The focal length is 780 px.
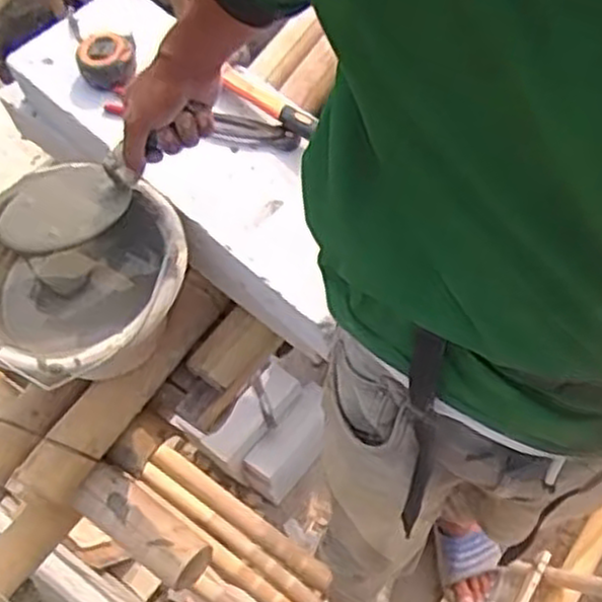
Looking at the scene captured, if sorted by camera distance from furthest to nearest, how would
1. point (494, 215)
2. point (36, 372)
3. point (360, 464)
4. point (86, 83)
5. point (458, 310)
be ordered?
point (86, 83) > point (36, 372) > point (360, 464) > point (458, 310) > point (494, 215)

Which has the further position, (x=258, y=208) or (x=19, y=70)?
(x=19, y=70)

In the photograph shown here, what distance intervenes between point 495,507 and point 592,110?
762 millimetres

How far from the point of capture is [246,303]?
914 millimetres

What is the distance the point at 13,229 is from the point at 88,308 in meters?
0.126

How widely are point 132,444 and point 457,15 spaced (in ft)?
2.645

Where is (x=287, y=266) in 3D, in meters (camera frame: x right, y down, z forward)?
(-0.014, -0.037, 0.825)

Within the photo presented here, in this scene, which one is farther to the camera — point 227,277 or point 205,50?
point 227,277

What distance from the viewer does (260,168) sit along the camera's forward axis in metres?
0.896

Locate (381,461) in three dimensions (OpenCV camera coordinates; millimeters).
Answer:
(68, 135, 646)

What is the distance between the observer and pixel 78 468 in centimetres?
92.5

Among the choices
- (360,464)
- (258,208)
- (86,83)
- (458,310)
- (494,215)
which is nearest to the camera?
(494,215)

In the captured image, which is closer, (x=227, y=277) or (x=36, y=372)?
(x=36, y=372)

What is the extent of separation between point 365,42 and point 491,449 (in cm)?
38.2

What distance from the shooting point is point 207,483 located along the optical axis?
100.76 inches

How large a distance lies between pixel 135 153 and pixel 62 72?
299 millimetres

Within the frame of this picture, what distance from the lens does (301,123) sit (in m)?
0.892

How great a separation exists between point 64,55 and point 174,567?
0.647 metres

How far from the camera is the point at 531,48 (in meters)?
0.259

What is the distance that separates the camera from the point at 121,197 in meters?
0.845

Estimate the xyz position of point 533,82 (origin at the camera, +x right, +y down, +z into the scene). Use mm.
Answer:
(81, -76, 272)

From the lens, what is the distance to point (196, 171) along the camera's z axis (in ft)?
2.958

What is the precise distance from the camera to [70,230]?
2.719 feet
